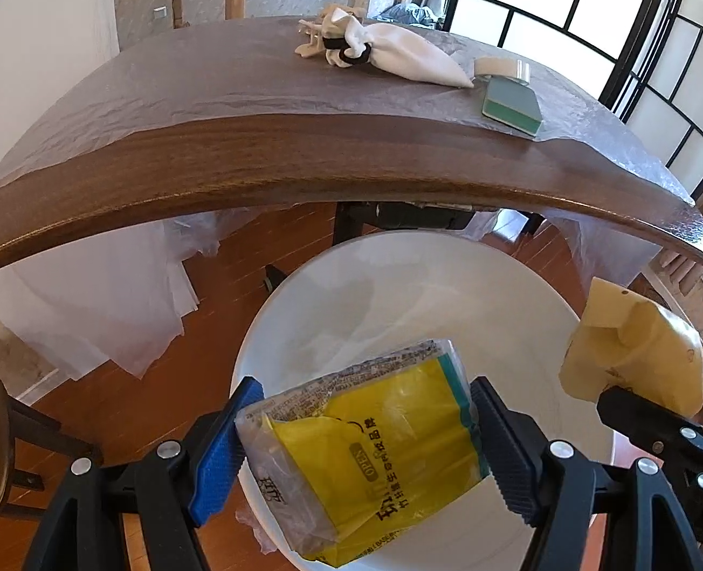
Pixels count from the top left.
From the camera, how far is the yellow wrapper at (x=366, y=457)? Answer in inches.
About 3.2 inches.
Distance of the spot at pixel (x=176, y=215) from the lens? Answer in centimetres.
About 11.4 centimetres.
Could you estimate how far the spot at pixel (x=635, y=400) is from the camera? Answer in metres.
About 0.087 metres.
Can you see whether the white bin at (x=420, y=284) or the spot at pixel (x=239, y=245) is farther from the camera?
The spot at pixel (x=239, y=245).
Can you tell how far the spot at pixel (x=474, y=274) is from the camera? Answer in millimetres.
About 253 millimetres.
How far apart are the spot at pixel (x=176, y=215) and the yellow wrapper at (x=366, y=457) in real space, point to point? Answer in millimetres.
About 108 millimetres.
